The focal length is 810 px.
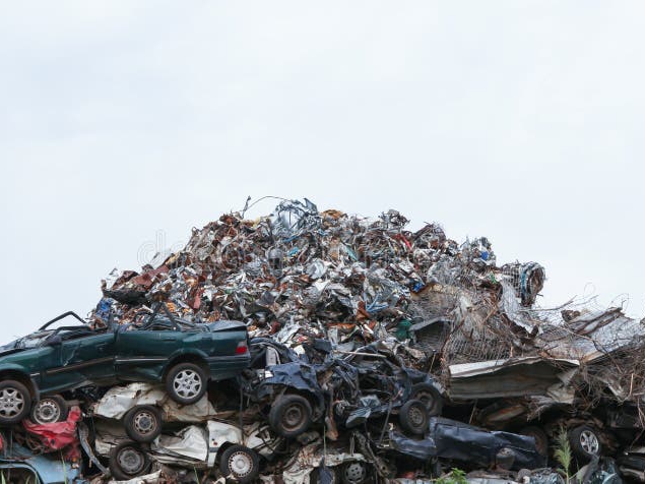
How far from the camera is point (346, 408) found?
13956 millimetres

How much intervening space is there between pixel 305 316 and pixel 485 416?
4472mm

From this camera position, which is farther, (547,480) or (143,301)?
(143,301)

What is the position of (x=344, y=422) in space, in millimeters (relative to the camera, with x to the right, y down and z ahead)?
(382, 3093, 13954)

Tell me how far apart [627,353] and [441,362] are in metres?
3.45

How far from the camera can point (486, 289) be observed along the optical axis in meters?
20.1

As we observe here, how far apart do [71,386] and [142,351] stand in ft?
4.08

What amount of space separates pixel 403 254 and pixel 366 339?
5765mm

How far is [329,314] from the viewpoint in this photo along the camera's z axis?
18160 millimetres

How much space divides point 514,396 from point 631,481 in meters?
2.80

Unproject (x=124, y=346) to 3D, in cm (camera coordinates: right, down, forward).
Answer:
(-324, 170, 1317)

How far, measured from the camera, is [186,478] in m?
13.2

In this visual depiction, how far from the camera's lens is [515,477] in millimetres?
13719

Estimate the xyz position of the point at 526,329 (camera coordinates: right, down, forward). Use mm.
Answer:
(3905, 1684, 15715)

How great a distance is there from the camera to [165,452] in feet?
43.1

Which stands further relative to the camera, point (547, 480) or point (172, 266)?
point (172, 266)

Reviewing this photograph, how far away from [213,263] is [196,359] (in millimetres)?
8331

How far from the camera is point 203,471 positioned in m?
13.3

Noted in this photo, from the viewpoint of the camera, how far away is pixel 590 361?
15.3 meters

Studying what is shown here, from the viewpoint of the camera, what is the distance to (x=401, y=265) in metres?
21.2

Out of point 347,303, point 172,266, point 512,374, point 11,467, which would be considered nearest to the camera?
point 11,467

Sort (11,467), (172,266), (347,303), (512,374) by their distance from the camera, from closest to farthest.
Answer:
(11,467) → (512,374) → (347,303) → (172,266)

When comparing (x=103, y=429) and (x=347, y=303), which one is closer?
(x=103, y=429)
